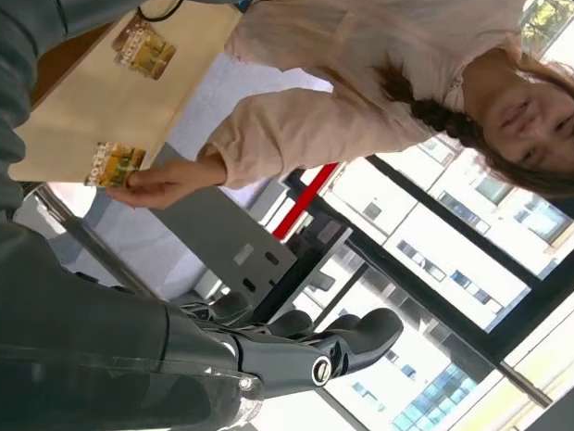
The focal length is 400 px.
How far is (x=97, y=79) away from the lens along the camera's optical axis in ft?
1.61

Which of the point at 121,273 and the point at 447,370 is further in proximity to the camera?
the point at 447,370

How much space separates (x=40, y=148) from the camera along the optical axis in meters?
0.49

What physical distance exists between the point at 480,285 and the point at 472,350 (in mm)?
631

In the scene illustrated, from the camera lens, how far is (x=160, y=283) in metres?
3.09

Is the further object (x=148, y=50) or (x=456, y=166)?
(x=456, y=166)

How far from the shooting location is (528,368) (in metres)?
3.32

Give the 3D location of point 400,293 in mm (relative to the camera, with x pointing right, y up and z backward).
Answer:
(1068, -733, -3733)

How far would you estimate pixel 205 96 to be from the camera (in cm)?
202.3

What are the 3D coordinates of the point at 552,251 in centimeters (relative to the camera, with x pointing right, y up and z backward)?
(212.0, -28.9, -314.0)

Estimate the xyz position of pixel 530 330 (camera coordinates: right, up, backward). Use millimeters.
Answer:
(1939, -913, -3115)

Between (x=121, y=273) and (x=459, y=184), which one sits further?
(x=459, y=184)

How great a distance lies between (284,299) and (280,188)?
259.1cm

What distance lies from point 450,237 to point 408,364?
49.30 inches

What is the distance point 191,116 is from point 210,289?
2.20m

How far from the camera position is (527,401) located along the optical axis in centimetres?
334.9

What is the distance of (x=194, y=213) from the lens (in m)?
1.22

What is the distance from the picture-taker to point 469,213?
335.5 centimetres

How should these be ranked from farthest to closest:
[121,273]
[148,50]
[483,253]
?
[483,253]
[121,273]
[148,50]

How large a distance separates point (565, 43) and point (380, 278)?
235.3 cm

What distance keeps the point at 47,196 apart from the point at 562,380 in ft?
12.72

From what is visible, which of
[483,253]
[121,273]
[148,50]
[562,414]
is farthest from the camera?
[483,253]

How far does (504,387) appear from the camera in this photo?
3.41 metres
